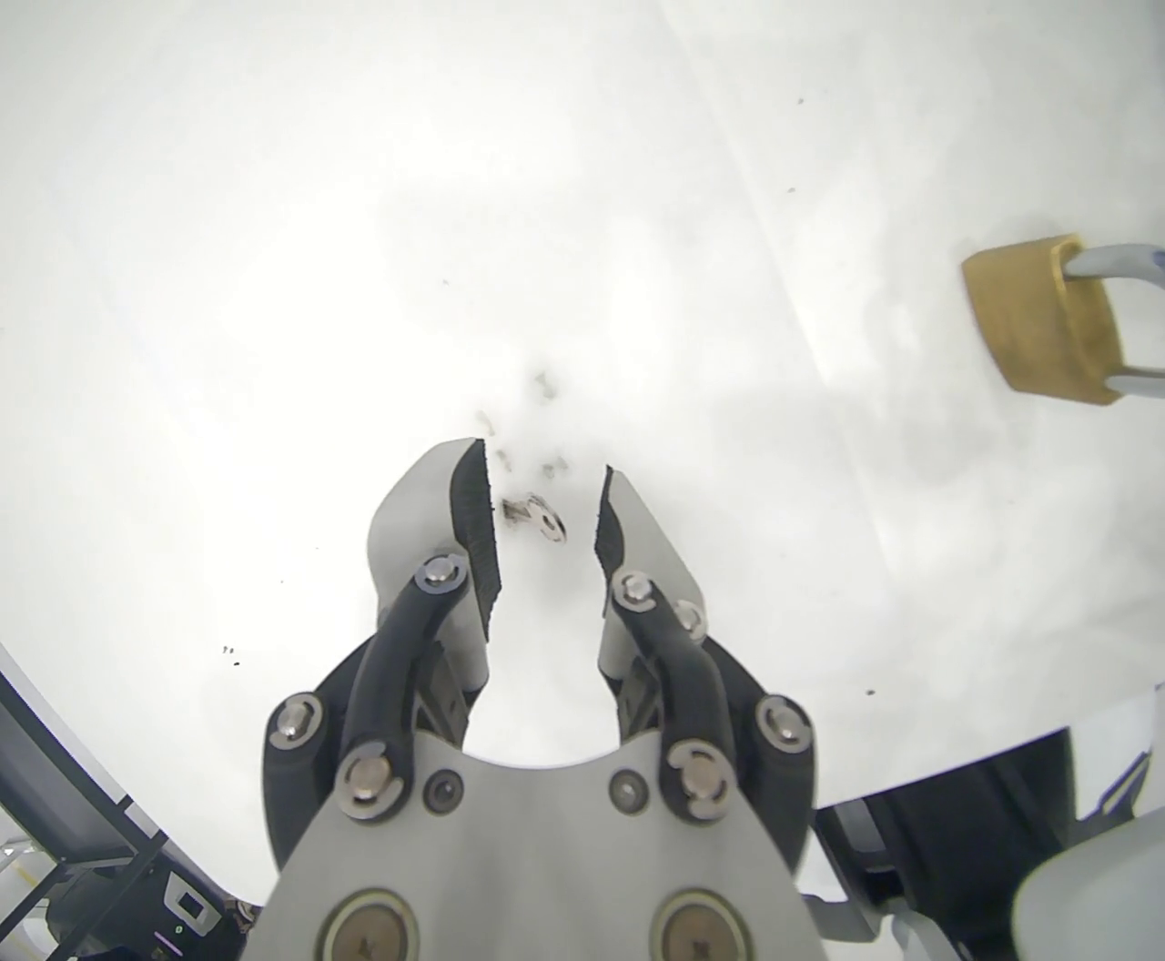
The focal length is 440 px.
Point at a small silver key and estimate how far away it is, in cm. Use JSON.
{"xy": [536, 517], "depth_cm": 17.0}
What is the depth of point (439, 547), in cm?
9.2
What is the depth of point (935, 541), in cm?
15.6
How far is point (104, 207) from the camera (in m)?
0.149
